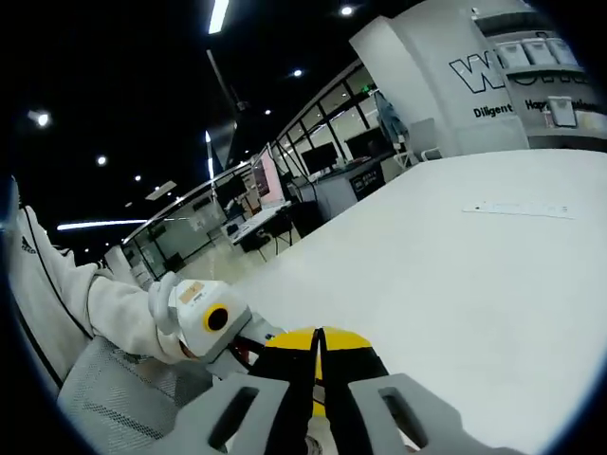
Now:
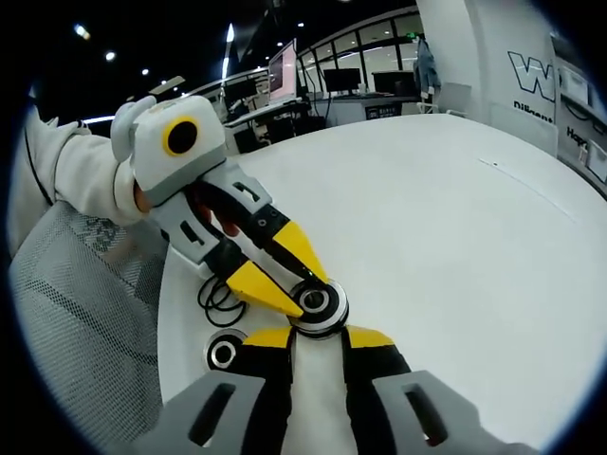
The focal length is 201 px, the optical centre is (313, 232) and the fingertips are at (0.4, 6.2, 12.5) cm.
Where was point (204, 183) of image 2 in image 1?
[241, 338]
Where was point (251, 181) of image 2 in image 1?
[278, 330]
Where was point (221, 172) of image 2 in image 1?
[252, 328]
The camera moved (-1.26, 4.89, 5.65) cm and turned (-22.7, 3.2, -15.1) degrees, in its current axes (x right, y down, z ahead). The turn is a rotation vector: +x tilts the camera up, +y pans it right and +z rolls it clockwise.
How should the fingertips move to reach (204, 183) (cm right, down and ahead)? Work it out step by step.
Match in image 1: (241, 338)
Lens distortion: too large to triangulate
Depth: about 13.7 cm
Right of the camera: about -8.6 cm
Down from the camera: about -3.8 cm
From the fingertips = (right, down, depth) - fingertips = (-8.6, -3.8, 13.7) - (0.4, 6.2, 12.5) = (-9.0, -10.0, 1.2) cm
Between the fingers? no
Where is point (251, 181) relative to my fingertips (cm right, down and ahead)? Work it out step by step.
Match in image 1: (278, 330)
Lens distortion: too large to triangulate
Depth: about 15.1 cm
Right of the camera: about -4.9 cm
Down from the camera: about -4.1 cm
From the fingertips = (right, down, depth) - fingertips = (-4.9, -4.1, 15.1) - (0.4, 6.2, 12.5) = (-5.3, -10.3, 2.6) cm
Between the fingers? no
